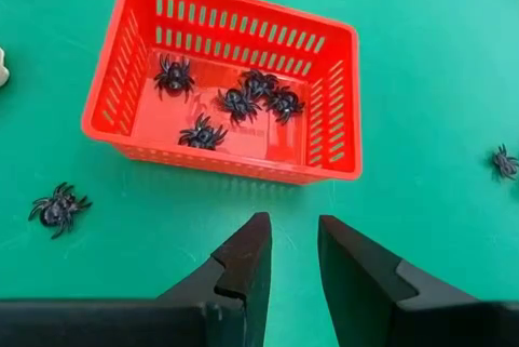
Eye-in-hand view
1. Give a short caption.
Toy spiders and a red basket
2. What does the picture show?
A dark two-fingered gripper is above a green surface with black toy spiders, several of them inside a red plastic basket.
3. I need to point straight at the red tray at <227, 81>. How much left/right, how much up/down? Say it as you would aloud.
Left: four centimetres and up: two centimetres
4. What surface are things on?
They are on a plain green surface.
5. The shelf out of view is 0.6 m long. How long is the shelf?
0.6 m
